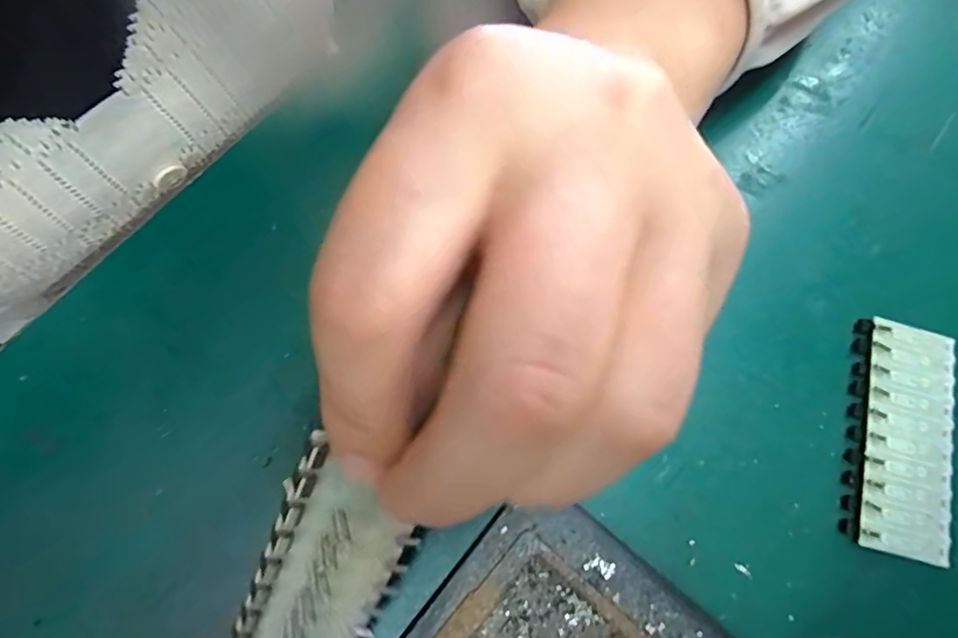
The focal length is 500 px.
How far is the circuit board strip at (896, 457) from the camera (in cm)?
17.6
